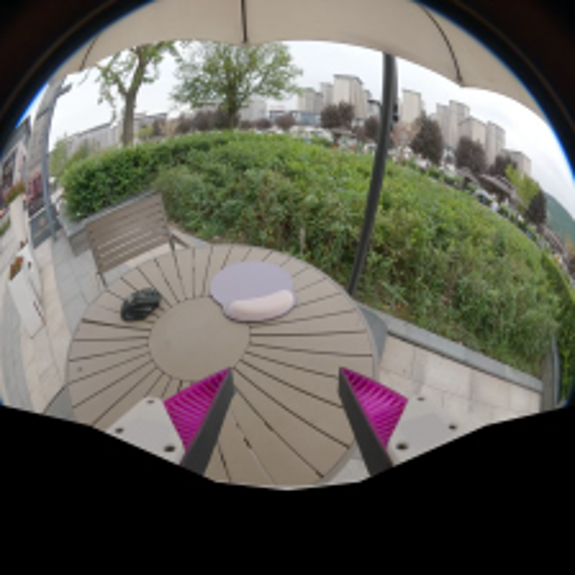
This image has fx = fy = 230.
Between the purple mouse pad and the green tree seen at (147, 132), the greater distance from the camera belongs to the green tree.
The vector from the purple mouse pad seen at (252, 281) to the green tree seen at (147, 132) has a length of 560.4 cm.
